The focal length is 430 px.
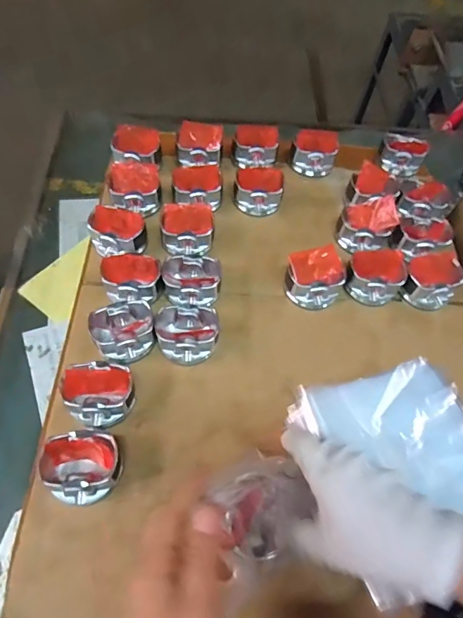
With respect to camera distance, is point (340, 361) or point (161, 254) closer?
point (340, 361)

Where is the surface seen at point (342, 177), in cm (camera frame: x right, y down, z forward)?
(17.2, -20.4, 67.2)

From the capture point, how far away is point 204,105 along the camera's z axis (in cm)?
210.1

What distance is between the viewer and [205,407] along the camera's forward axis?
48.7 centimetres

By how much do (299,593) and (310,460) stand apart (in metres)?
0.161

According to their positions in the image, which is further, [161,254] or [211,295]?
[161,254]

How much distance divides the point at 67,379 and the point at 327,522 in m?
0.281

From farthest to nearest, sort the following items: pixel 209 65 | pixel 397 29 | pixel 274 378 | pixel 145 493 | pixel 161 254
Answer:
1. pixel 209 65
2. pixel 397 29
3. pixel 161 254
4. pixel 274 378
5. pixel 145 493

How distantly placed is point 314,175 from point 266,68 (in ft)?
4.586

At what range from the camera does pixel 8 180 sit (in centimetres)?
232.4

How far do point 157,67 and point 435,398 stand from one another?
2.105 meters

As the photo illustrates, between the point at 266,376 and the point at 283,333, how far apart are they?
57 mm

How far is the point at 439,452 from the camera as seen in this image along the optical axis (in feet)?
1.517

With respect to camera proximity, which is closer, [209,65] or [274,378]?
[274,378]

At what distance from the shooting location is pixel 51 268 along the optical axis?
631mm

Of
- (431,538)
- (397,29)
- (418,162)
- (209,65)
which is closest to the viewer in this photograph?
(431,538)

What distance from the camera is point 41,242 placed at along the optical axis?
0.646 meters

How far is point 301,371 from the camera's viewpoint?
496mm

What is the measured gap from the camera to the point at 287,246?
0.603 m

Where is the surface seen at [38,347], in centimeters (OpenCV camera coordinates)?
(-25.1, 5.0, 56.4)

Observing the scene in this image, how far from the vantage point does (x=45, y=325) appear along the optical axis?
0.582 m

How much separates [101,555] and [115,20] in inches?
89.74

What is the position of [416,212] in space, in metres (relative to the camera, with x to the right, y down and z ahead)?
(0.264, -0.138, 0.617)
